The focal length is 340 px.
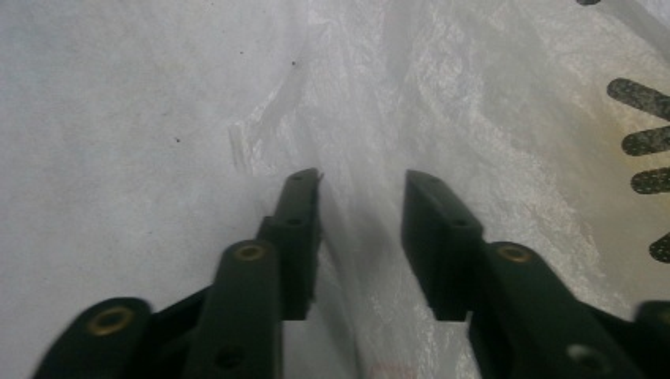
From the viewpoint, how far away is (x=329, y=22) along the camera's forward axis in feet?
0.458

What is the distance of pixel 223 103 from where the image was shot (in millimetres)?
118

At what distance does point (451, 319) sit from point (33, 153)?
0.406ft

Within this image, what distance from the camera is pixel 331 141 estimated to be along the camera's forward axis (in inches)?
5.09

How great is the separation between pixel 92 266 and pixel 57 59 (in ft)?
0.226

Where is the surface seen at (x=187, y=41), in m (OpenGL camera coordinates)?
(-0.053, 0.053, -0.122)

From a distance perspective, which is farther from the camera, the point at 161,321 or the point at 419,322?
the point at 419,322

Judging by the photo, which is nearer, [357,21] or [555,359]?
[555,359]

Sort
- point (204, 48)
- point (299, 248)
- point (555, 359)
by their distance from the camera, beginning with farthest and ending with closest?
point (204, 48), point (299, 248), point (555, 359)

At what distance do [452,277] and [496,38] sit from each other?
0.134 m

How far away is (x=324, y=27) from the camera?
0.453 feet

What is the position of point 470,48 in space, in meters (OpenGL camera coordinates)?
(0.061, 0.064, -0.155)

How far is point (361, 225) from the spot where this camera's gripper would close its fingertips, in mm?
6

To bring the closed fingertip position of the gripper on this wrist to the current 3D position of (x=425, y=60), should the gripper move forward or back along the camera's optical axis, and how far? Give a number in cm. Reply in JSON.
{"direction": "forward", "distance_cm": 3.5}

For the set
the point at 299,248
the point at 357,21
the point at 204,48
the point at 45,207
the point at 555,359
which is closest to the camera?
the point at 555,359

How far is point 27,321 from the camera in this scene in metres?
0.088

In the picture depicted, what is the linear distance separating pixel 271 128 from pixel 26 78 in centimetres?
7.6

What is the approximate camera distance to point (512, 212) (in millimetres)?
125

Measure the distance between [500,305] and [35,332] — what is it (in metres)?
0.110

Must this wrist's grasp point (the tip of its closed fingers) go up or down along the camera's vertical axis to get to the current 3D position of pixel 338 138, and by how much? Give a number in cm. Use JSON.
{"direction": "up", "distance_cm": 2.6}

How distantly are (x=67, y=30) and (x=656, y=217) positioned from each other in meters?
0.235

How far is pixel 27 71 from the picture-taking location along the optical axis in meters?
0.107

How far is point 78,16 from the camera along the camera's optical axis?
0.116 metres

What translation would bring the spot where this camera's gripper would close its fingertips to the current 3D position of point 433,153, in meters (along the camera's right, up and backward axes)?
(0.028, 0.019, -0.014)

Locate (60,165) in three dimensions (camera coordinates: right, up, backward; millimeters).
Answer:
(-81, 7, -101)

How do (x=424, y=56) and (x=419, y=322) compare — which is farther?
(x=424, y=56)

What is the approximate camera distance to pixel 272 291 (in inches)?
2.38
